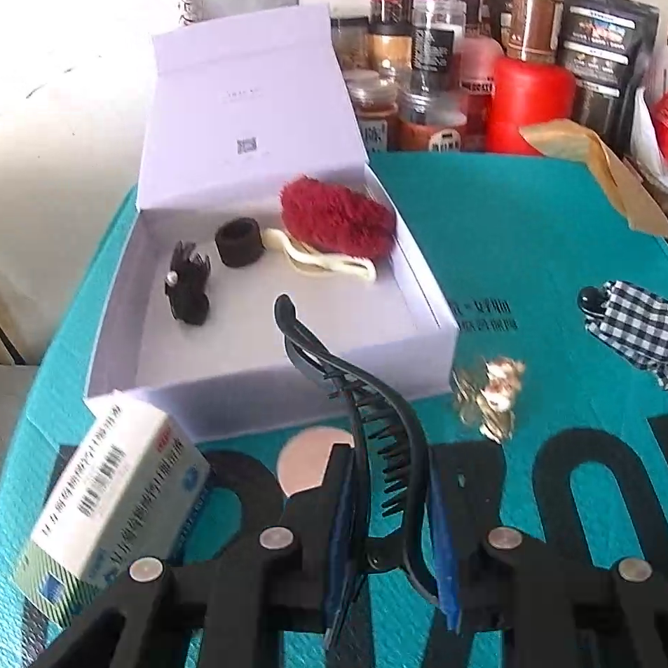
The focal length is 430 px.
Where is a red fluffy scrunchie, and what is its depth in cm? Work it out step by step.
Pixel: (327, 216)
Opposite edges: (329, 251), (345, 187)
Span in pixels = sqrt((345 - 329)**2 + (251 - 187)**2) = 66 px
Real span ~ 5.2 cm
Depth = focal length * real span / span in pixels = 430 * 5.2 / 66 = 33.9 cm
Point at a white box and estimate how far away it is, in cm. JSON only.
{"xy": [249, 109], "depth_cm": 39.5}
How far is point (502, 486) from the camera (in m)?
0.239
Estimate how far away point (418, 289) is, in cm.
30.3
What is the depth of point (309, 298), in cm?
34.2
